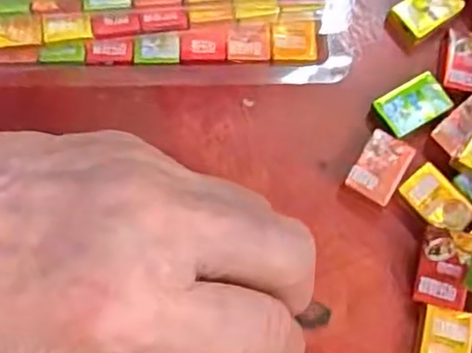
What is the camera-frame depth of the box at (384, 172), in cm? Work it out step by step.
Edge pixels: (398, 139), (364, 197)
True size across the line of sight ≈ 2.4 cm
Apparent size = √((398 - 364)² + (197 - 139)²) = 67 px
Focal length ≈ 650 px
Depth = focal length · true size / apparent size = 650 · 2.4 / 67 = 23.3 cm
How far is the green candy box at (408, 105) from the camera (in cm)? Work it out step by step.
Edge pixels: (382, 122), (442, 87)
True size across the line of sight ≈ 2.5 cm
Apparent size = √((442 - 382)² + (122 - 87)²) = 69 px
Depth = focal length · true size / apparent size = 650 · 2.5 / 69 = 23.6 cm
